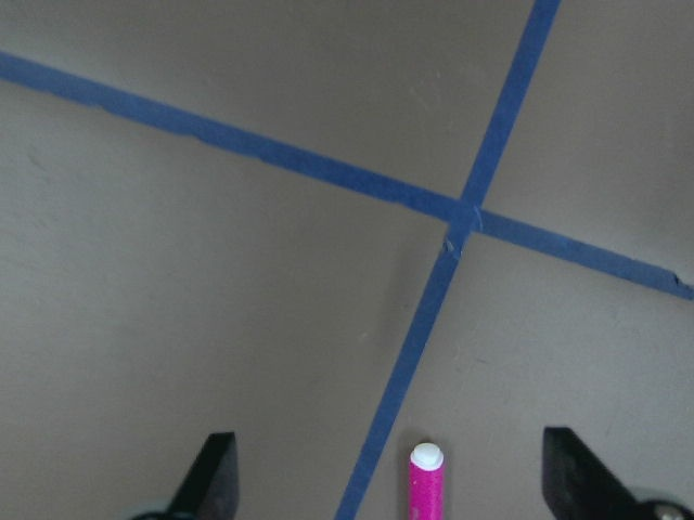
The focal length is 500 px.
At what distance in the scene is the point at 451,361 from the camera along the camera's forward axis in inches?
9.07

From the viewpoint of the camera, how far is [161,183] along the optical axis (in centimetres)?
20.2

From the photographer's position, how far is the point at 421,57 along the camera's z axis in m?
0.198

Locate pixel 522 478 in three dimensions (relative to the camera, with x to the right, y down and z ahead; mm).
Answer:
(85, 108, 249)

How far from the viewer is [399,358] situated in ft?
0.750

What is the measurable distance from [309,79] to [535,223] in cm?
11.2

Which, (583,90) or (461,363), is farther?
(461,363)

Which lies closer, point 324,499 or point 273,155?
point 273,155

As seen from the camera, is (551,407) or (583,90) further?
(551,407)

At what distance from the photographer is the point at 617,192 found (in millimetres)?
216

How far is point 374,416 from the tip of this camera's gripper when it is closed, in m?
0.076

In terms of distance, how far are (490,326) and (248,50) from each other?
154mm

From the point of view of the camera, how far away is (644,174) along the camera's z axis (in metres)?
0.215

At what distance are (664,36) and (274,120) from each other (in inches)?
6.31

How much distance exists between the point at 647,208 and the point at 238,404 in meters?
0.201

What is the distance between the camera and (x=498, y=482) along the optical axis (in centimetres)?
24.9

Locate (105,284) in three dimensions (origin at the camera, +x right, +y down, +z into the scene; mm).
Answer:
(-102, 10, 211)

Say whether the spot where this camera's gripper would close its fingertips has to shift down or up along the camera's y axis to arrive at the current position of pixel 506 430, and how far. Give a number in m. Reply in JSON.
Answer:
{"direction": "down", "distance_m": 0.024}

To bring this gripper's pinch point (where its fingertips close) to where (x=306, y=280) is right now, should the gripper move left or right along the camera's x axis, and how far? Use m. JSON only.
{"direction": "left", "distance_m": 0.030}

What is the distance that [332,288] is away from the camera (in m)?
0.218

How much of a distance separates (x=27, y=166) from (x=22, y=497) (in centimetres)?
15.4

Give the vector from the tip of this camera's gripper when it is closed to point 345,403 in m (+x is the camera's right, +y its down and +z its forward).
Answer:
(-0.014, 0.008, 0.072)

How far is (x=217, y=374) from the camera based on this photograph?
22.4 centimetres

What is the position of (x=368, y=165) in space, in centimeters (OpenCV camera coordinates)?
(0.8, -3.9, 20.6)

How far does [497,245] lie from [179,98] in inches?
5.64
